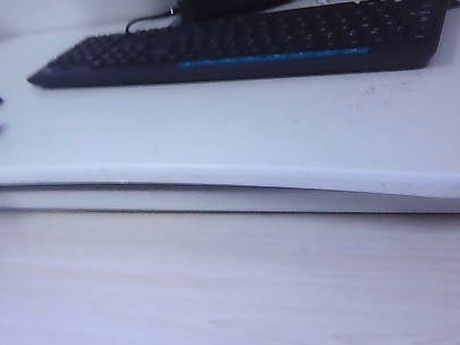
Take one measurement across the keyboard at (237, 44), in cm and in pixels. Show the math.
Physical span ≈ 42.6 cm
Opposite edges: (55, 57), (440, 30)
Span in pixels = √((440 - 55)² + (57 - 30)²) = 386 px
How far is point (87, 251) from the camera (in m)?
0.422
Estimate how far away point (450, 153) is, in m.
0.309
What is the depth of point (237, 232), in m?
0.392
